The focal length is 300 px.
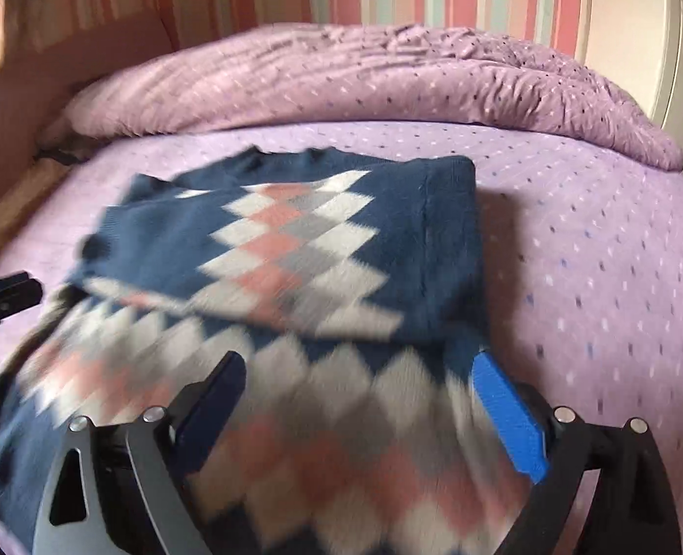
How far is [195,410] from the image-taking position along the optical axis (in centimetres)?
7.4

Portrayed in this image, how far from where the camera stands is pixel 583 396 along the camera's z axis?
159 mm

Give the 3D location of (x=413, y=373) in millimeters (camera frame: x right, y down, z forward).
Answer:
(46, 63, 187)

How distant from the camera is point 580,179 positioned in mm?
335

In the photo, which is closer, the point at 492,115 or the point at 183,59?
the point at 492,115

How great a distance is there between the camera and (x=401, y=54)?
479 millimetres

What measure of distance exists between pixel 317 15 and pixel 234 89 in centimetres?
100.2

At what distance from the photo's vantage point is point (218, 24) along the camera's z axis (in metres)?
1.067

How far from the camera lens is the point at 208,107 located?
1.647ft

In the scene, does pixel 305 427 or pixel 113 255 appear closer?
pixel 305 427

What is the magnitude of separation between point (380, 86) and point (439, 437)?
1.678ft

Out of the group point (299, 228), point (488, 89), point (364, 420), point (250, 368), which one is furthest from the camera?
point (488, 89)

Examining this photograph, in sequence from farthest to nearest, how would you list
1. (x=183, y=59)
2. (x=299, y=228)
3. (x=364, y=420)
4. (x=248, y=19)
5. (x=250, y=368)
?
(x=248, y=19), (x=183, y=59), (x=299, y=228), (x=250, y=368), (x=364, y=420)

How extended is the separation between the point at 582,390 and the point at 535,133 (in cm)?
51.4

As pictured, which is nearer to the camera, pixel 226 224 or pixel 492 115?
pixel 226 224

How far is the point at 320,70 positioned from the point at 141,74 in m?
0.528

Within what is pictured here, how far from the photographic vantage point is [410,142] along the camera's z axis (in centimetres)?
41.3

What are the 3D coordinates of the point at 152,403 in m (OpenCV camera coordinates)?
(-0.141, 0.094, 0.179)

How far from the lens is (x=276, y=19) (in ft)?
3.417

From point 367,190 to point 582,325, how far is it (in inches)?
9.16

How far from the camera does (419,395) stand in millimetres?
177

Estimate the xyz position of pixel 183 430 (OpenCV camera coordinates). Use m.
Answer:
(-0.043, 0.041, 0.066)

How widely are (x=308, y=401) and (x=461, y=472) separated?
10.5 cm
